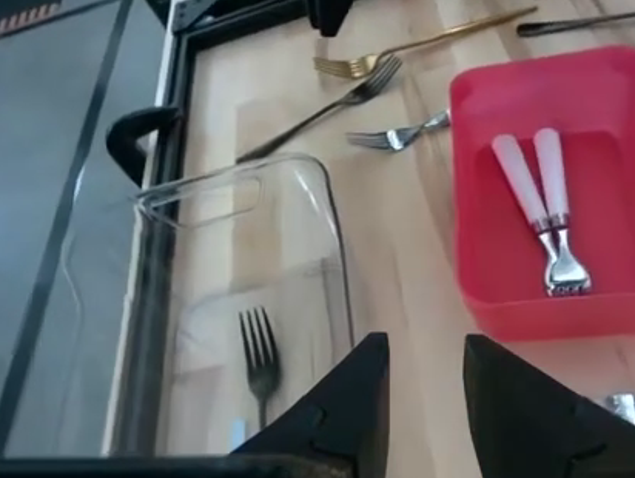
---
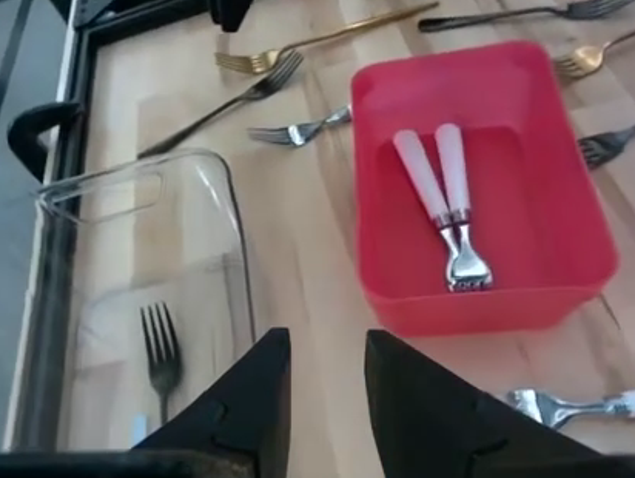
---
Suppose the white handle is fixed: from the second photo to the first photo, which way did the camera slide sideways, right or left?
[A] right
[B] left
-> B
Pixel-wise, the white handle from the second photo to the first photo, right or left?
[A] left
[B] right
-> B
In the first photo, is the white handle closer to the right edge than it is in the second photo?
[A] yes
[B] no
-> A
